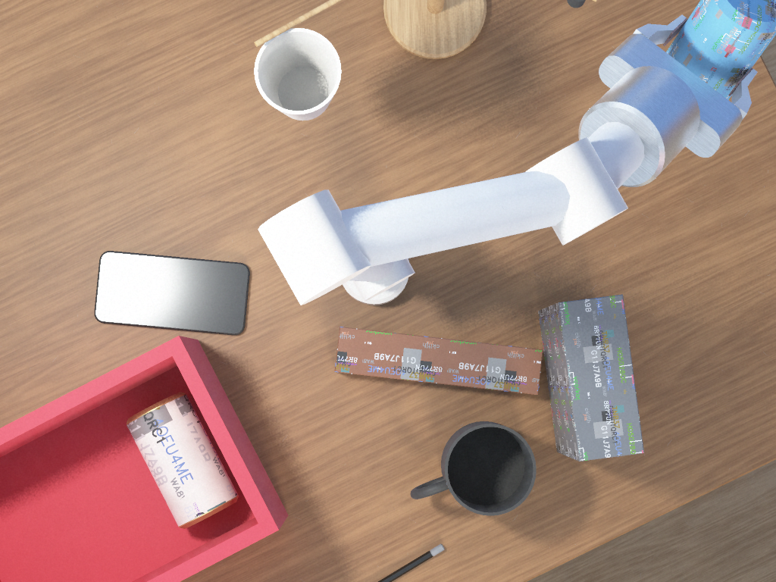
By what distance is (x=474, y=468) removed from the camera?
176.6cm

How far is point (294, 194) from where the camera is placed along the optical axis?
1.783 m

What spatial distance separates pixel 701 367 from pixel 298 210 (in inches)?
29.32

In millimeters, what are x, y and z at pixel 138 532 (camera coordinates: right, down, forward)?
(-252, 243, 1762)

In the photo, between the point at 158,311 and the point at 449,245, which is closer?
the point at 449,245

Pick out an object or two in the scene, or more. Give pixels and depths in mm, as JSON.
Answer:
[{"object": "phone", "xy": [172, 292], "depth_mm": 1769}, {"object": "cup", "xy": [298, 73], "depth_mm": 1581}]

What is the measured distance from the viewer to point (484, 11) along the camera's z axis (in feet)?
5.842

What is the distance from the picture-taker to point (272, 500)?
1681 mm

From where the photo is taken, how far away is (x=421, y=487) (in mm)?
1732

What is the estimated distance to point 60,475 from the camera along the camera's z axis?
69.48 inches

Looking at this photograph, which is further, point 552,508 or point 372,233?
point 552,508

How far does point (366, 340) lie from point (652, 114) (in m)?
0.533

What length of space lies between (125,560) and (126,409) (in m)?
0.151

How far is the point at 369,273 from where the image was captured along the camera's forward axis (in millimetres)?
1412

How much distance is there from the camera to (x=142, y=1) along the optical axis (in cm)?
179.2

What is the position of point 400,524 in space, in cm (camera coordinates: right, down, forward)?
(1.3, 23.5, 176.7)

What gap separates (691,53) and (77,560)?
0.807 meters

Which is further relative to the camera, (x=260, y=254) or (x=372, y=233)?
(x=260, y=254)
